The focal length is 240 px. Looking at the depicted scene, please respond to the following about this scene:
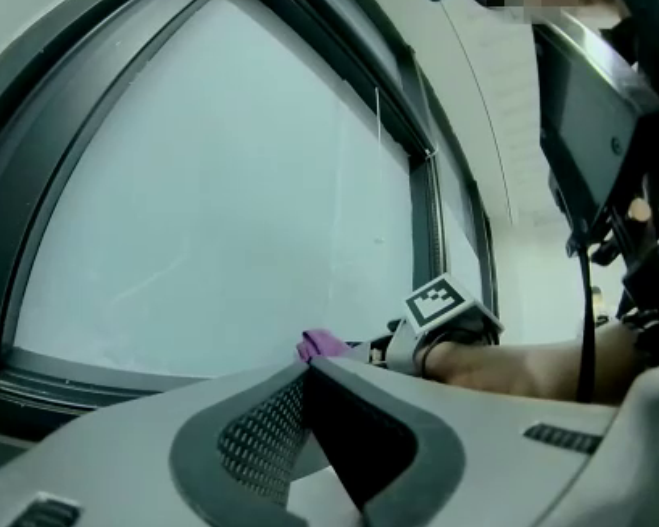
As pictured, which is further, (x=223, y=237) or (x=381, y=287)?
(x=381, y=287)

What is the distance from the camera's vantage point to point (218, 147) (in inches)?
11.39

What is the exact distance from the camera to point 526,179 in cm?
224.6

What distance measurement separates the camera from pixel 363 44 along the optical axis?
0.484 metres

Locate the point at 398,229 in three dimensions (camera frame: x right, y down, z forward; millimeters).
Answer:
(207, -99, 711)

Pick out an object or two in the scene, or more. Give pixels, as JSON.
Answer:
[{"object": "cloth", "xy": [321, 345]}]

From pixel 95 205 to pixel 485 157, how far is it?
2665 millimetres

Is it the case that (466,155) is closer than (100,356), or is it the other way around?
(100,356)

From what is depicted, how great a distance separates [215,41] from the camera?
28.5cm

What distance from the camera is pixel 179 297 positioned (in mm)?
236

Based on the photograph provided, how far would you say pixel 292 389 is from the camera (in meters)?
0.093

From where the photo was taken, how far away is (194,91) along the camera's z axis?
10.27 inches

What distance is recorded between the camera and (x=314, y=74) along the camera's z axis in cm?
48.8

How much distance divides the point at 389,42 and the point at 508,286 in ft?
9.094

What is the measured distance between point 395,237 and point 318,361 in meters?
0.624

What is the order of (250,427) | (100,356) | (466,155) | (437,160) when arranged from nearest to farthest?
(250,427), (100,356), (437,160), (466,155)

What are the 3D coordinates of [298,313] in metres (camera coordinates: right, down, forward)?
(-0.047, 0.078, 0.372)

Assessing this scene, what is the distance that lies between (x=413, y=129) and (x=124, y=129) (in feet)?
2.654
